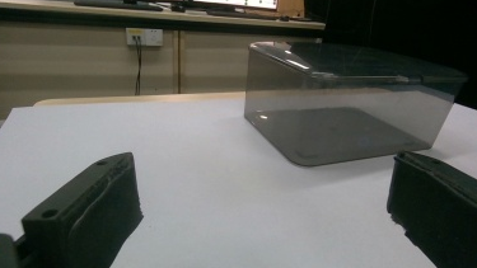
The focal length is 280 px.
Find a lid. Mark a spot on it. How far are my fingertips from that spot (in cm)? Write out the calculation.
Where the fingertips would meet: at (259, 164), depth ~ 11.4 cm
Lid: at (358, 66), depth ~ 28.6 cm
Ahead = object depth - fingertip depth = 28.6 - 11.4 = 17.2 cm
Right of the fingertips ~ 11.7 cm
Down from the fingertips ~ -9.0 cm
Distance = sqrt(ahead**2 + right**2 + down**2) = sqrt(17.2**2 + 11.7**2 + (-9.0)**2) = 22.7 cm
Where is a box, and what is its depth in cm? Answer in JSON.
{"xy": [346, 103], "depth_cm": 27.3}
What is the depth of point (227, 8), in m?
1.744
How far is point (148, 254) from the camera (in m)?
0.185
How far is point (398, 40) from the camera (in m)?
1.339
